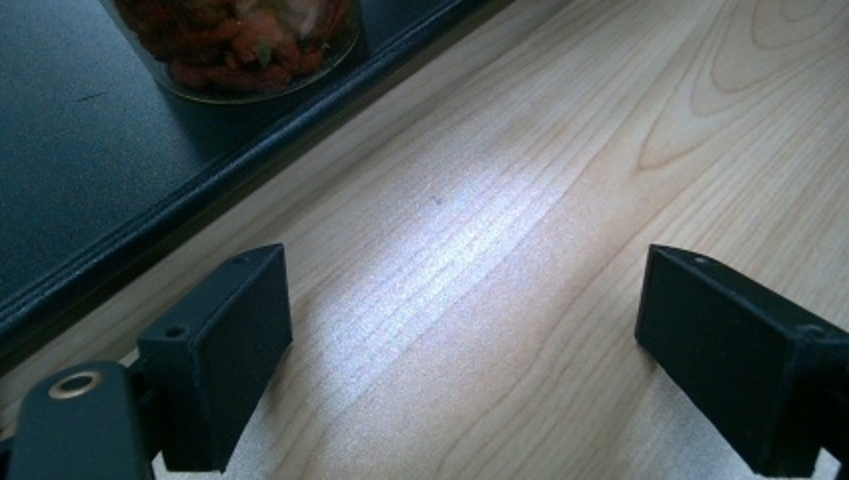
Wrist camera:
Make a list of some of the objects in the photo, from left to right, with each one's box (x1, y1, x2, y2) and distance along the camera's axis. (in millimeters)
- black tray: [0, 0, 491, 370]; 113 mm
- clear glass jar: [102, 0, 358, 104]; 105 mm

